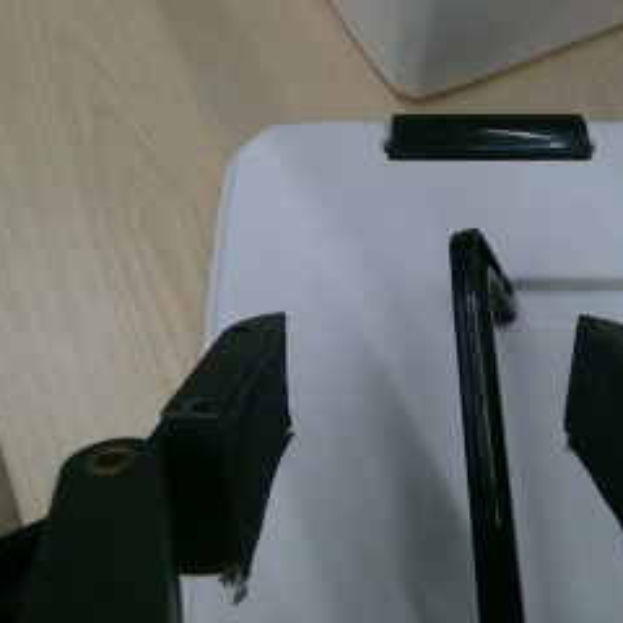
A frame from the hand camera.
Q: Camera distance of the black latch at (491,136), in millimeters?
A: 192
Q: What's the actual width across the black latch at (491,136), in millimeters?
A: 16
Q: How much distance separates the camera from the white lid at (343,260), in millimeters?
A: 178
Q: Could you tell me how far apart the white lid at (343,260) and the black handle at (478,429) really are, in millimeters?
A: 75
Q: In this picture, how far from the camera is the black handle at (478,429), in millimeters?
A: 124
